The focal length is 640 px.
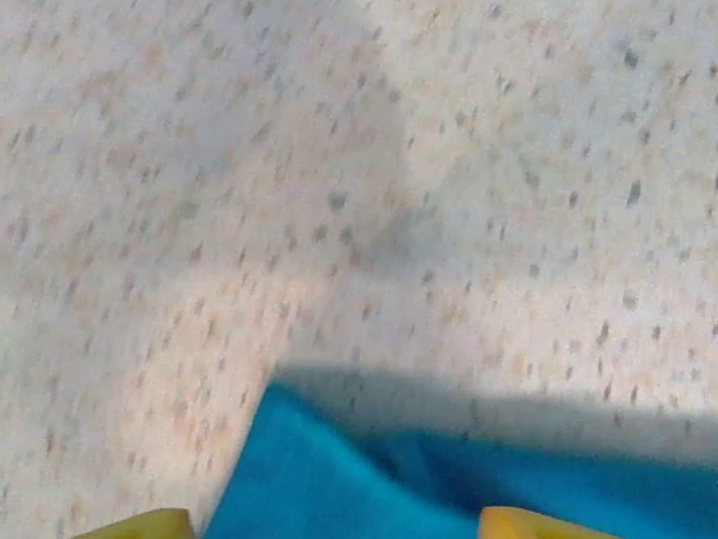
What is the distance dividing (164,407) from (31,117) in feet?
0.271

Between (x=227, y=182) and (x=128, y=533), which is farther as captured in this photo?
(x=227, y=182)

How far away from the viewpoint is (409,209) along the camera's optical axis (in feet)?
0.518

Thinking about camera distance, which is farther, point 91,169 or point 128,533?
point 91,169

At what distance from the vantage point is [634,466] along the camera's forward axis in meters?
0.151

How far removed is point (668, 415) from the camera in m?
0.155

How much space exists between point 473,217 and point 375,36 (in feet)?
0.166

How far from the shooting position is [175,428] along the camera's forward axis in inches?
6.24

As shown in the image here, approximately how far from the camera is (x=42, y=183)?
161 mm

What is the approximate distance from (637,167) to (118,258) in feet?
0.427

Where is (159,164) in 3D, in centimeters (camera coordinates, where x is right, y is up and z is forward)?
(-5.1, 2.7, 16.0)

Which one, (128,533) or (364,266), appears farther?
(364,266)

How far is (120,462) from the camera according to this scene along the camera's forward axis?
0.159 m

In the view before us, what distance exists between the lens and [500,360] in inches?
6.16

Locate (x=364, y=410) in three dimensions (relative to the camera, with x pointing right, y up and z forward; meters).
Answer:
(0.001, -0.035, 0.157)

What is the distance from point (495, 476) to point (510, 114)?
0.086 meters

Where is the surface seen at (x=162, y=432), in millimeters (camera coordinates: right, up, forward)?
(-51, -42, 159)

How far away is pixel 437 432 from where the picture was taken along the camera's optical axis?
0.156 meters

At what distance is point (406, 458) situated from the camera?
147 millimetres

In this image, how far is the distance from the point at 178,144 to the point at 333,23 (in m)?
0.049

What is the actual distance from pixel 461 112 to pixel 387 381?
2.69 inches
